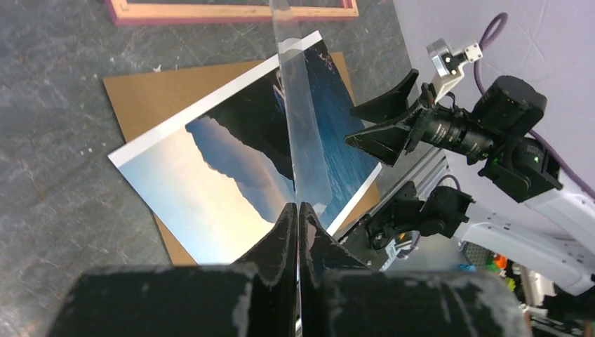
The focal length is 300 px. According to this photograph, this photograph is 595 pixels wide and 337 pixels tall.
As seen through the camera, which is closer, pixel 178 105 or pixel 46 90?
pixel 46 90

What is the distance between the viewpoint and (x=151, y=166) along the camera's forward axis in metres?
0.34

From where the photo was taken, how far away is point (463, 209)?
21.07 inches

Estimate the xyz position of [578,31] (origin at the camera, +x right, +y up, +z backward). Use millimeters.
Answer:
(518, 259, -565)

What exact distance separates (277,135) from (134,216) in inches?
8.69

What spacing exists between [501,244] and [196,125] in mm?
520

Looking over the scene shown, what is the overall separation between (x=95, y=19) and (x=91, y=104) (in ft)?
0.30

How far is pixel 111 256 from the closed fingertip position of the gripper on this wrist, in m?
0.27

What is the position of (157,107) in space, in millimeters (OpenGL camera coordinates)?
(-167, 71, -347)

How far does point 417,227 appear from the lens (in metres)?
0.58

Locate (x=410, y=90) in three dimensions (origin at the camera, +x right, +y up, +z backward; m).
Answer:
(0.169, 0.124, -0.475)

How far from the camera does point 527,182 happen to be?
397 millimetres

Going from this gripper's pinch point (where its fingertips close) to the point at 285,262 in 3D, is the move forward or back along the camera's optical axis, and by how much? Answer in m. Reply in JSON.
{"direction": "back", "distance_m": 0.071}

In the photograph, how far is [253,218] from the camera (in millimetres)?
423

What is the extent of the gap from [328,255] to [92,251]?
0.32 m

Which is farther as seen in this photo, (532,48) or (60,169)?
(532,48)

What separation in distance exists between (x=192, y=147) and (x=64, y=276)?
18.0 cm

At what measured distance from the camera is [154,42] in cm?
35.3

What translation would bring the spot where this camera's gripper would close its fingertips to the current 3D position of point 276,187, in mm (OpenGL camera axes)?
(-36, -8, -303)

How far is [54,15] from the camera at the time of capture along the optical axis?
293 mm

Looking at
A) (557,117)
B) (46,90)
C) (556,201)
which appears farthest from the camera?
(557,117)

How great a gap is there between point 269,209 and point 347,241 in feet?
0.61

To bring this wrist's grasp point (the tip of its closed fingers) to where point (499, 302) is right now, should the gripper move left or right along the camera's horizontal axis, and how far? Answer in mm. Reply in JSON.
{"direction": "right", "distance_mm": 23}

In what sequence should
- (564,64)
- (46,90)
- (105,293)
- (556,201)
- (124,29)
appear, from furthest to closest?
1. (564,64)
2. (556,201)
3. (124,29)
4. (46,90)
5. (105,293)

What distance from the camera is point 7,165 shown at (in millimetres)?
266

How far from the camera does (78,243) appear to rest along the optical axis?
295mm

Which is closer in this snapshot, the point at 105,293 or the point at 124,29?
the point at 105,293
